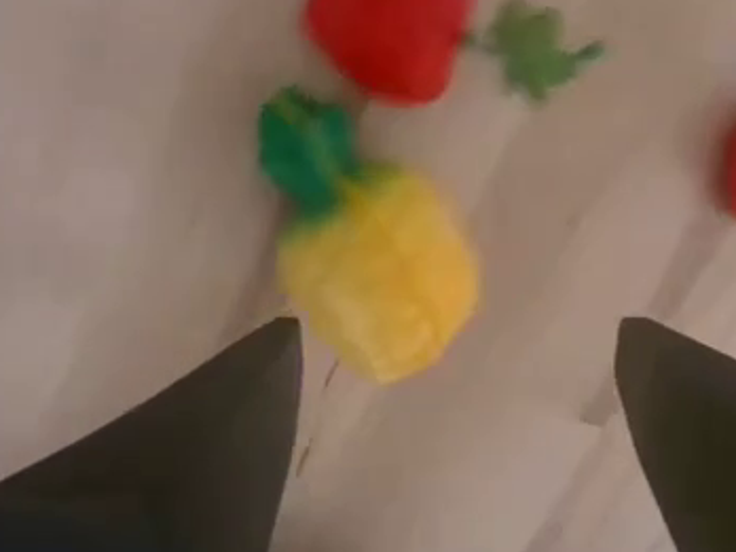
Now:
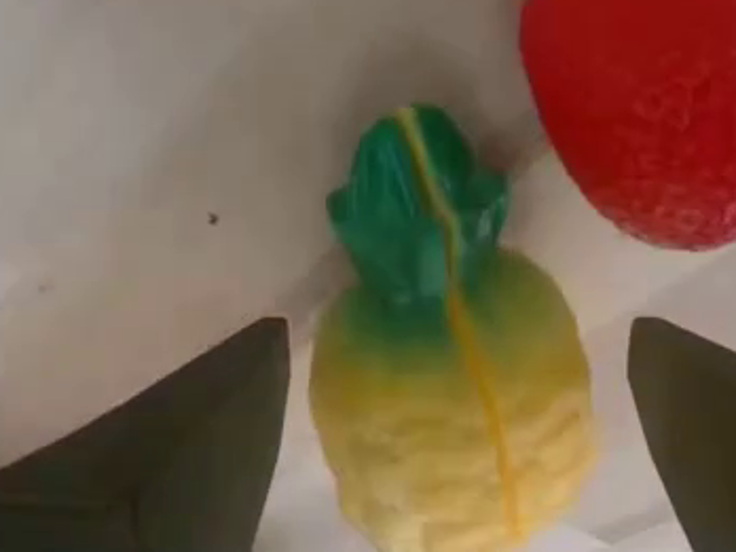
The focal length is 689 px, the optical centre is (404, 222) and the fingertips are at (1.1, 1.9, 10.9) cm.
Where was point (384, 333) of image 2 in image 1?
[304, 214]
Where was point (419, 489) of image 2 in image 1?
[354, 294]
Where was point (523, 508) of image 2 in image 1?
[425, 285]
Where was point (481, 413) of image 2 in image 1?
[373, 230]
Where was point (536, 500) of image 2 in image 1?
[431, 278]
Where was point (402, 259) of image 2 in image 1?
[300, 166]
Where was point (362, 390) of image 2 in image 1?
[298, 250]
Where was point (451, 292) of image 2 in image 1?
[337, 176]
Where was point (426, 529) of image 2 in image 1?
[370, 324]
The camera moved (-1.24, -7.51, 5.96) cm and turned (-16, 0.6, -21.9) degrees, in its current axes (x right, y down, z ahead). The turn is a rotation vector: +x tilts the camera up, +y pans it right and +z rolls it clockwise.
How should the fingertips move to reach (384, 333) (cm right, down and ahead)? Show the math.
Same point in image 1: (304, 214)
Lens distortion: small
With the camera's turn undone = (304, 214) rotated by (16, -0.6, 21.9) degrees = (340, -21)
Shift in y = -21 − 333 = -354 px
Pixels from centre = -21 − 222 = -243 px
Depth = (focal length × move down − pixels from centre × move ahead) / shift = (689 × (-7.51) − (-243) × 5.96) / (-354) = (-5174.39 − (-1448.28)) / (-354) = -3726.11 / (-354) = 10.5 cm
Right of the camera = (x − centre x) × depth / focal length = (384 − 404) × 10.5 / 689 = -0.3 cm
Down from the camera = (y − centre y) × depth / focal length = (333 − 222) × 10.5 / 689 = 1.7 cm
Offset = (right, down, depth) − fingertips = (-0.3, 1.7, 10.5) − (1.1, 1.9, 10.9) = (-1.4, -0.2, -0.4) cm
Would the fingertips close on that exact spot? yes
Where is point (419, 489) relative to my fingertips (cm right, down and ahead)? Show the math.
Same point in image 1: (354, 294)
Lens distortion: small
With the camera's turn undone = (354, 294) rotated by (16, -0.6, 21.9) degrees = (359, 79)
Shift in y = 79 − 489 = -410 px
Pixels from centre = 79 − 222 = -143 px
Depth = (focal length × move down − pixels from centre × move ahead) / shift = (689 × (-7.51) − (-143) × 5.96) / (-410) = (-5174.39 − (-852.28)) / (-410) = -4322.11 / (-410) = 10.5 cm
Right of the camera = (x − centre x) × depth / focal length = (419 − 404) × 10.5 / 689 = 0.2 cm
Down from the camera = (y − centre y) × depth / focal length = (489 − 222) × 10.5 / 689 = 4.1 cm
Offset = (right, down, depth) − fingertips = (0.2, 4.1, 10.5) − (1.1, 1.9, 10.9) = (-0.9, 2.2, -0.4) cm
Would the fingertips close on that exact spot? no
